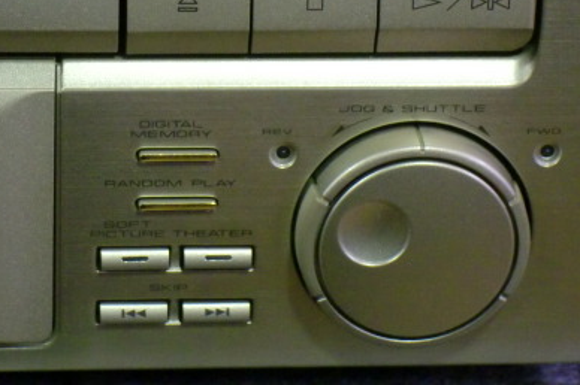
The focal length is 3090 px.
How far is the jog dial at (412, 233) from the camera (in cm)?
57.1
